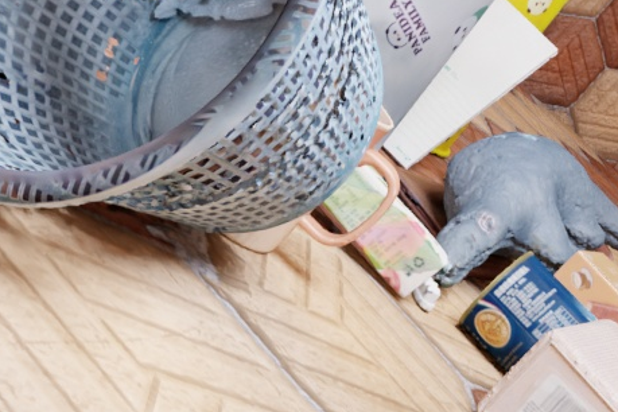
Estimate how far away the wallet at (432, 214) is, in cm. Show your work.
Edge pixels: (402, 170), (496, 275)
Actual size: about 12.3 cm
Apparent size = sqrt((496 - 402)^2 + (275 - 170)^2) = 141 px
Focal length: about 1240 px
Depth = focal length * actual size / apparent size = 1240 * 12.3 / 141 = 108.2 cm
